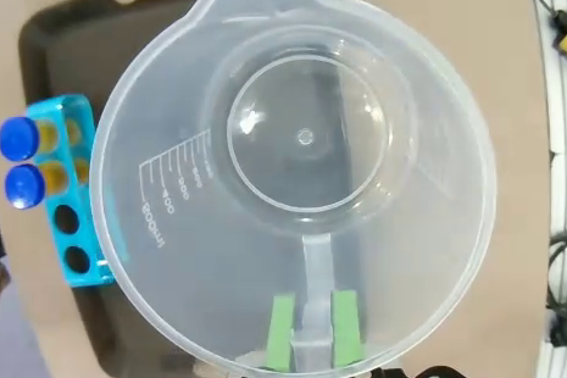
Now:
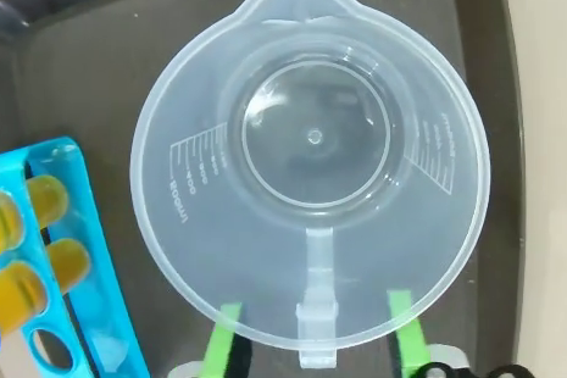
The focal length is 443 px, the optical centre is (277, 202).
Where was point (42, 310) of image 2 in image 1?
[65, 191]
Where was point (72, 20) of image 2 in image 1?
[87, 28]
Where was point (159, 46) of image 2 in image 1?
[139, 44]
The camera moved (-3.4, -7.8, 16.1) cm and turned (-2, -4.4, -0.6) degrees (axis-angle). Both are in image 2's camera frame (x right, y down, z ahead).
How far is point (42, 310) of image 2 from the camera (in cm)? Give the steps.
Same point in image 1: (65, 191)
Lens distortion: too large to triangulate
Depth by eye ~ 19.7 cm
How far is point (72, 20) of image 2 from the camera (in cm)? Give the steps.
Same point in image 1: (87, 28)
Lens distortion: too large to triangulate
Depth by eye ~ 21.7 cm
